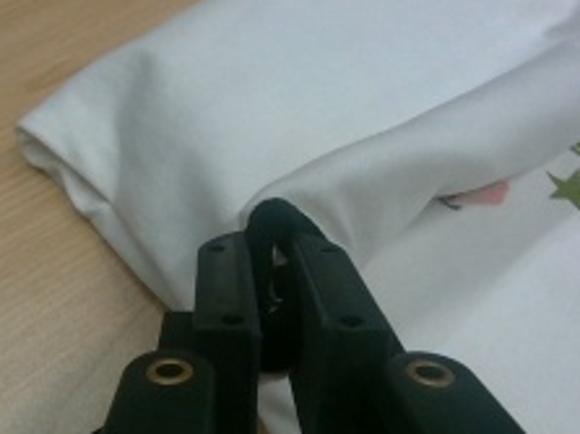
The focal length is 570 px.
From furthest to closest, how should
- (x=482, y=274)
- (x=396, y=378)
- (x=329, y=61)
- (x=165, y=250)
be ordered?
(x=329, y=61) > (x=482, y=274) > (x=165, y=250) > (x=396, y=378)

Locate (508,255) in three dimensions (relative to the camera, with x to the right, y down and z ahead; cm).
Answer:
(6.3, 1.2, 17.4)

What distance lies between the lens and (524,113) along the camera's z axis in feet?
0.552

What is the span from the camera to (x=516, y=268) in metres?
0.172

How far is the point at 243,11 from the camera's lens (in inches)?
7.77

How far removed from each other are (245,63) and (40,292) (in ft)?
0.308

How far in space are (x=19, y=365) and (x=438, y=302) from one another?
112 millimetres

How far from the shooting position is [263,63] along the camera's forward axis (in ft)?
0.597

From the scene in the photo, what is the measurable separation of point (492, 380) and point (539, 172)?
0.078 meters

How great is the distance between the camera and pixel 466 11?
0.226 m

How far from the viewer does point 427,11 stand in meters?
0.219

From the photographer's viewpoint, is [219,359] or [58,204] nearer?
[219,359]

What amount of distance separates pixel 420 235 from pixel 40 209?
0.374 ft

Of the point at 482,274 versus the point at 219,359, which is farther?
the point at 482,274

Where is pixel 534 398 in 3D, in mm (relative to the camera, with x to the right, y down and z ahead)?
(60, 46, 149)

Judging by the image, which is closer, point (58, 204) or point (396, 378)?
point (396, 378)

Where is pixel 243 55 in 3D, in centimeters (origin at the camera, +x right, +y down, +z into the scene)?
(-1.6, -5.2, 18.2)

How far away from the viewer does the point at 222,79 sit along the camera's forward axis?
173 mm

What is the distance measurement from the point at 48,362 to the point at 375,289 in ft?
0.292

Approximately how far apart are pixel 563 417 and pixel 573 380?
0.011m

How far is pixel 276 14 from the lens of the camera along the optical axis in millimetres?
199

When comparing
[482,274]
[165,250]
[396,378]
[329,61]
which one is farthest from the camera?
[329,61]

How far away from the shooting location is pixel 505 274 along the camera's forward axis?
17.0 centimetres
